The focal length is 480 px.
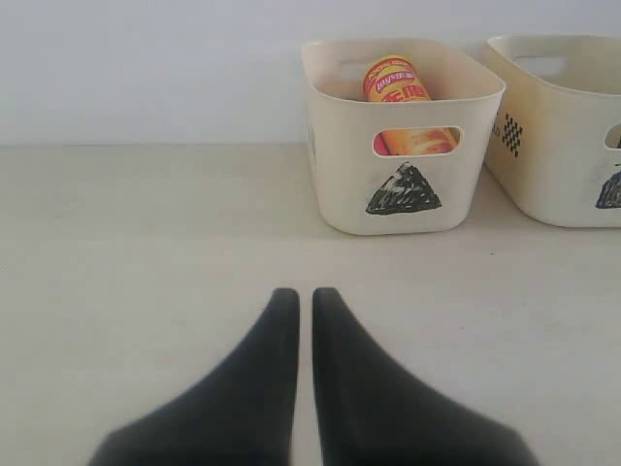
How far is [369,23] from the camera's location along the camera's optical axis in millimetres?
621

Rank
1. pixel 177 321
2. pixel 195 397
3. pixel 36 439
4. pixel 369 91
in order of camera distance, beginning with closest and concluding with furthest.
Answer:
pixel 195 397 < pixel 36 439 < pixel 177 321 < pixel 369 91

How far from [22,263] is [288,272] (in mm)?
247

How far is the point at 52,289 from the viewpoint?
414 mm

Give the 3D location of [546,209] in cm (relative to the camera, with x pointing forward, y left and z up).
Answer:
(50.4, -24.9, 0.2)

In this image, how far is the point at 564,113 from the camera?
1.477 feet

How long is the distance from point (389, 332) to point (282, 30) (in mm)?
424

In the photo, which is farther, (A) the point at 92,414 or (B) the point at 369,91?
(B) the point at 369,91

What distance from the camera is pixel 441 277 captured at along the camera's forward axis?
1.425 ft

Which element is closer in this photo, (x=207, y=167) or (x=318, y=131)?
(x=318, y=131)

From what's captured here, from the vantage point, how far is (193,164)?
0.632 meters

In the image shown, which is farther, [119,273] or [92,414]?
[119,273]

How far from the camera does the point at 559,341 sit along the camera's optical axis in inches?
14.52

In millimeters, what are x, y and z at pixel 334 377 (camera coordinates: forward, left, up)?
(76, -4, -26)

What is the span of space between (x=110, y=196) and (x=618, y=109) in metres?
0.524

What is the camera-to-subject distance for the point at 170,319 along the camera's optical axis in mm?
384

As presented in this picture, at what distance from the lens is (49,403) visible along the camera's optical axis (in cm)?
31.8

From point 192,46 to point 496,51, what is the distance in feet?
1.254

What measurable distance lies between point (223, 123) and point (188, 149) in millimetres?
64

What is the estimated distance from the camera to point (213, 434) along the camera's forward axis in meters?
0.055

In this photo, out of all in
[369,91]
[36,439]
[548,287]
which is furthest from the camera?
[369,91]

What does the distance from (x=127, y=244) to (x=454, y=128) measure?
0.339 meters

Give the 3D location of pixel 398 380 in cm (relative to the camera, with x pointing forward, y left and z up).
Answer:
(7.4, -1.4, -2.6)
